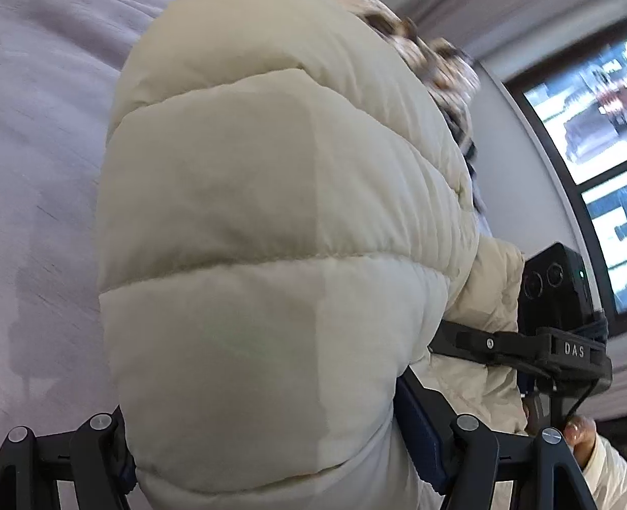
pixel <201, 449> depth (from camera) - 6.0 cm
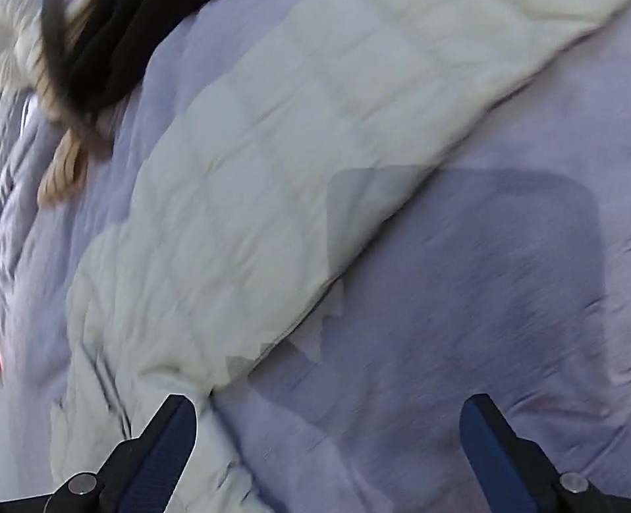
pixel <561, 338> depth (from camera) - 9.6 cm
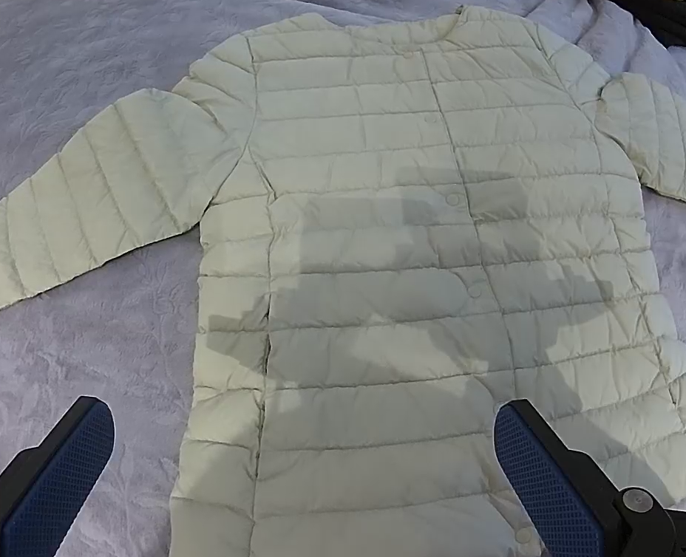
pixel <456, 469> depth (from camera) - 27.4 cm
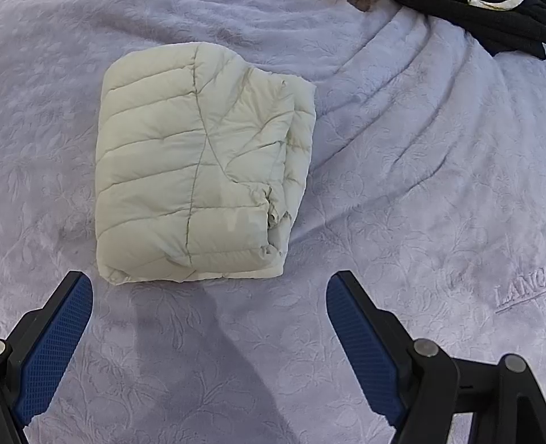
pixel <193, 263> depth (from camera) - 34.5 cm
